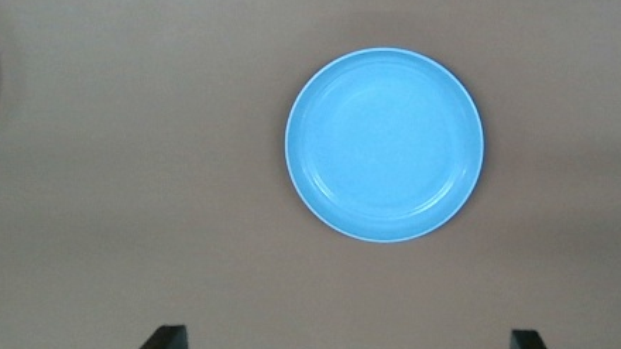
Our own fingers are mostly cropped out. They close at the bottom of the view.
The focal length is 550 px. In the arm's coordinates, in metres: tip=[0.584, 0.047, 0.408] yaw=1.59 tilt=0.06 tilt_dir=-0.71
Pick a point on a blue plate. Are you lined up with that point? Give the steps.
Blue plate: pixel (384, 134)
Spot straight below the gripper: (392, 138)
Gap right in the picture ≈ -0.008 m
Gap up in the picture ≈ 0.003 m
Picture right, in the arm's axes = (cos(yaw), sin(yaw)) = (cos(1.59), sin(1.59)) = (-0.019, 1.000)
Picture up, in the arm's axes = (-sin(yaw), cos(yaw)) = (-1.000, -0.019)
Move = gap right · picture right + gap up · picture up = -0.008 · (-0.019, 1.000) + 0.003 · (-1.000, -0.019) = (-0.003, -0.008) m
Goal = tip + move = (0.584, 0.047) + (-0.003, -0.008) = (0.581, 0.039) m
Length of the move = √((-0.003)² + (-0.008)²) = 0.009 m
Lined up (within 0.02 m)? 0.009 < 0.02, so yes
